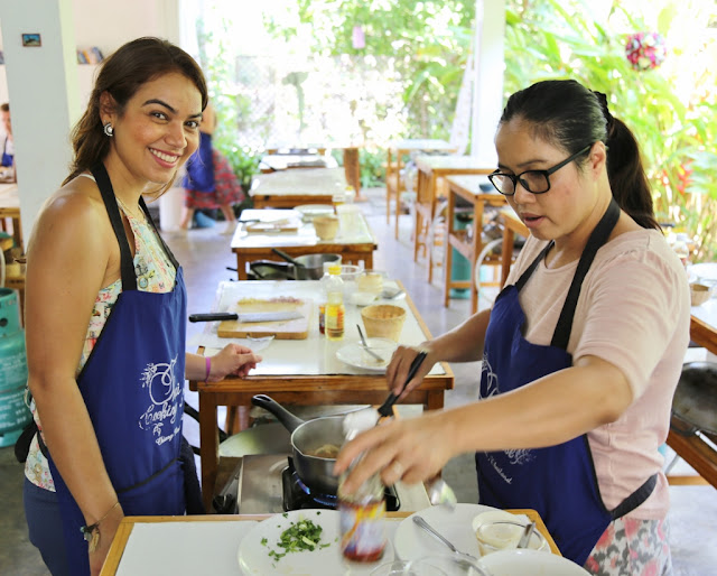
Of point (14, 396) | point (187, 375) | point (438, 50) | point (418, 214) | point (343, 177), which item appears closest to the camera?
point (187, 375)

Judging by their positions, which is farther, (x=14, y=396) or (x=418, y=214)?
(x=418, y=214)

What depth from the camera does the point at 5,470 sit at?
3.55 meters

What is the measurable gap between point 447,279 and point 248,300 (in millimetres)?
3470

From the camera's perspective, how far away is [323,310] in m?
2.74

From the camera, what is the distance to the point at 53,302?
57.1 inches

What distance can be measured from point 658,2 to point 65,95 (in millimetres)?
5216

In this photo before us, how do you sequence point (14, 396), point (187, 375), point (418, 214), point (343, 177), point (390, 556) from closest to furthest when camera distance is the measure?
point (390, 556) → point (187, 375) → point (14, 396) → point (343, 177) → point (418, 214)

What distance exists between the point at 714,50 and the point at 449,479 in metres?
4.18

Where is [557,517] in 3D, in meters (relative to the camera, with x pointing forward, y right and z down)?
(1.54, 0.43, 0.50)

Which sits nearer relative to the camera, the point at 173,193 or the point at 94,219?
the point at 94,219

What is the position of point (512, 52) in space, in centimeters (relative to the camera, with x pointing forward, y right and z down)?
(837, 181, -277)

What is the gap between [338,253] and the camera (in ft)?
13.3

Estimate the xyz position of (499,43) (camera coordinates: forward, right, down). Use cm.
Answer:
(715, 141, -245)

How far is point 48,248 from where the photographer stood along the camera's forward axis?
1.46 m

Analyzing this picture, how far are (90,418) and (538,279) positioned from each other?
3.53 feet

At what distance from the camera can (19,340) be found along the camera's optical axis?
3.68 meters

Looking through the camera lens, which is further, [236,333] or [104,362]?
[236,333]

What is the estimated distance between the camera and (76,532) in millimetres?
1613

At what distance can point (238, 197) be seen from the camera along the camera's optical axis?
859 centimetres

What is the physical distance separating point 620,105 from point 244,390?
547 centimetres

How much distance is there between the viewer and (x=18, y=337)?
3.69 metres

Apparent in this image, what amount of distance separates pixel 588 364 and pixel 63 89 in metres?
3.44
